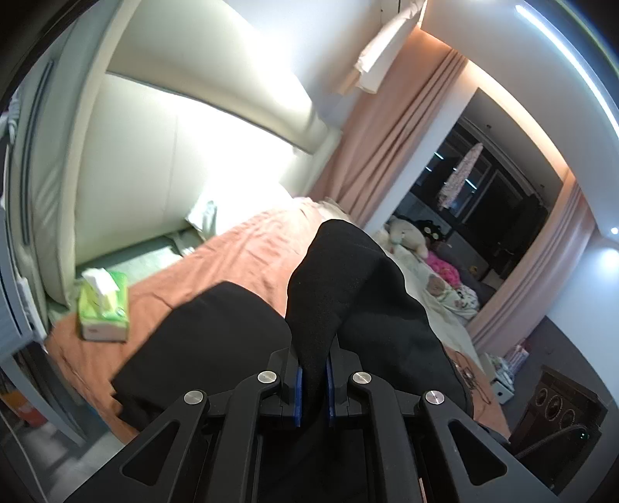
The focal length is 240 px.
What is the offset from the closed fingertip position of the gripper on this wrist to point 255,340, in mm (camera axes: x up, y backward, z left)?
(-68, -199, 79)

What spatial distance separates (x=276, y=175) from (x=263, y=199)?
1.349 ft

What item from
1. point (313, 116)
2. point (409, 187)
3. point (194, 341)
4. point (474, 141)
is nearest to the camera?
point (194, 341)

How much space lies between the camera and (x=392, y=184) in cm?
161.5

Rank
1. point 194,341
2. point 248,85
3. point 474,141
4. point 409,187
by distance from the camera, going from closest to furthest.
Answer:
point 194,341 < point 248,85 < point 409,187 < point 474,141

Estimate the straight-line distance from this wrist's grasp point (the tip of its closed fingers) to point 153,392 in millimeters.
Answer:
209

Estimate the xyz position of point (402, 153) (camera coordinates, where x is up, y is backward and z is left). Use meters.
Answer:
(0.812, -1.437, -0.649)

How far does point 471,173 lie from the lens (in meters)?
2.11

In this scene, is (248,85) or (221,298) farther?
(248,85)

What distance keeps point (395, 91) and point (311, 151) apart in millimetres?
810

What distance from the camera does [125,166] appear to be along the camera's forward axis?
12.24 inches

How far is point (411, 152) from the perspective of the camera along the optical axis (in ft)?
4.85

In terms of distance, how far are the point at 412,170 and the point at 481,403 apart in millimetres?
1586

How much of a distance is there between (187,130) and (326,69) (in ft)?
3.18

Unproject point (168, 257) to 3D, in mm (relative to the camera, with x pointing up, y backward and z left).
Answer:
(31, -559, 379)

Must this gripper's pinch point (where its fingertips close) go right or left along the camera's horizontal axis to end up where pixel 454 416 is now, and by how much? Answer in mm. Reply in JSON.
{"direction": "right", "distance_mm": 44}

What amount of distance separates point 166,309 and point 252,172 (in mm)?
600

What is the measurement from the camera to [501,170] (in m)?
1.95

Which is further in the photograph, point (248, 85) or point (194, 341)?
point (248, 85)

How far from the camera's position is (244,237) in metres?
0.61

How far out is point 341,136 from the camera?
1514 mm

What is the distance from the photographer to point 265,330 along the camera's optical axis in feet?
1.18

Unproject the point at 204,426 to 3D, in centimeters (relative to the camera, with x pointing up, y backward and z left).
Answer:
(-4.9, -5.7, 3.3)

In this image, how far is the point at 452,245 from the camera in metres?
2.39

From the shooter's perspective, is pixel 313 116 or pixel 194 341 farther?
pixel 313 116

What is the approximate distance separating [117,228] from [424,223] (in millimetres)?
2507

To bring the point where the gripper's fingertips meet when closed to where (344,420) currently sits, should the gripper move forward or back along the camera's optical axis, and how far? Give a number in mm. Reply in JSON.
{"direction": "back", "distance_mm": 65}
